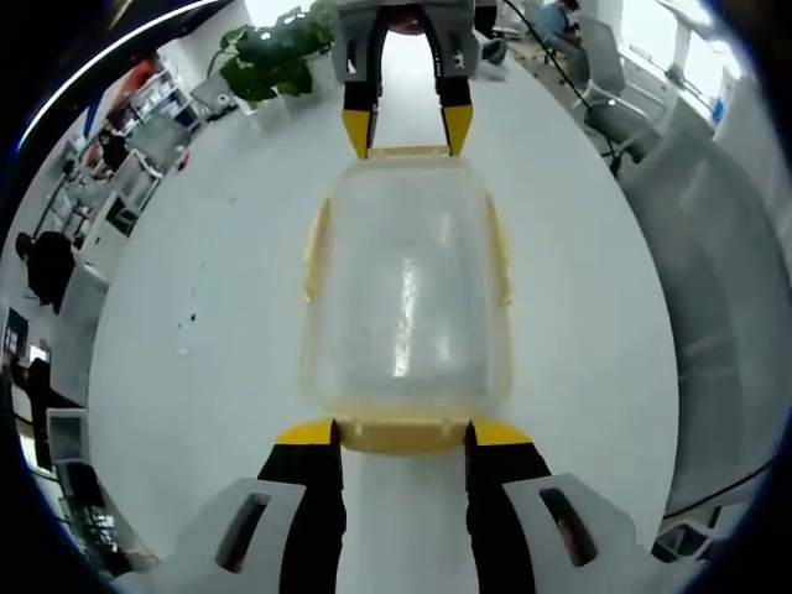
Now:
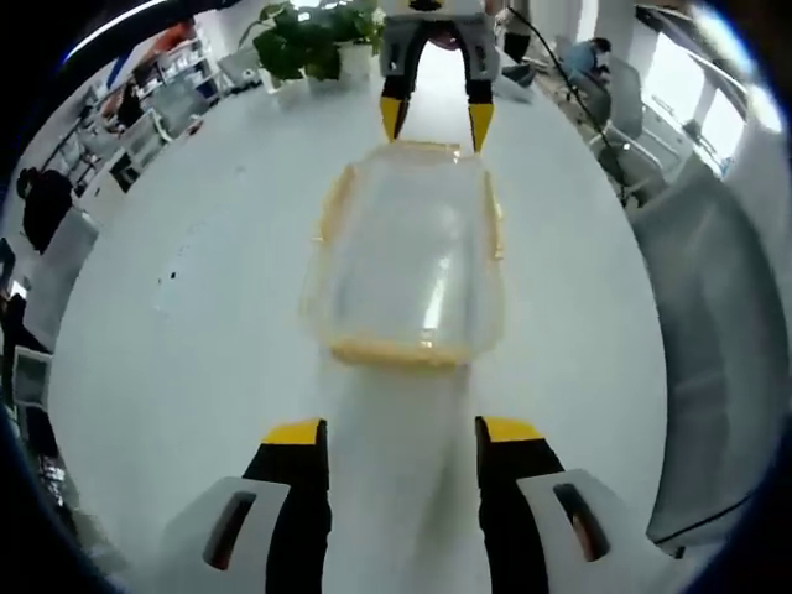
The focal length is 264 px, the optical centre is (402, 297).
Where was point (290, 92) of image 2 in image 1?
[267, 111]
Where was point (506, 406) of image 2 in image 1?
[515, 394]
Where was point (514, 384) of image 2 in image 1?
[520, 373]
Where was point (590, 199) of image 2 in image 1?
[580, 173]
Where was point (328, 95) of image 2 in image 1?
[305, 109]
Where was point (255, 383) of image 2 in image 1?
[285, 404]
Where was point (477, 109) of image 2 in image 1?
[452, 113]
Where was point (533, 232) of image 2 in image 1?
[525, 218]
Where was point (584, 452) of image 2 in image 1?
[596, 428]
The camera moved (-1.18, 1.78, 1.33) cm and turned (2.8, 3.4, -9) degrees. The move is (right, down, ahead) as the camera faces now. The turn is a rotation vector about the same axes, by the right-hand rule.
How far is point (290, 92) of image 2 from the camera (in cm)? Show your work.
Match in image 1: (267, 111)
Lens distortion: too large to triangulate
Estimated depth ≈ 51.7 cm
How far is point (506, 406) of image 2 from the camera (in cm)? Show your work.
Match in image 1: (515, 394)
Lens distortion: too large to triangulate
Estimated depth ≈ 17.3 cm
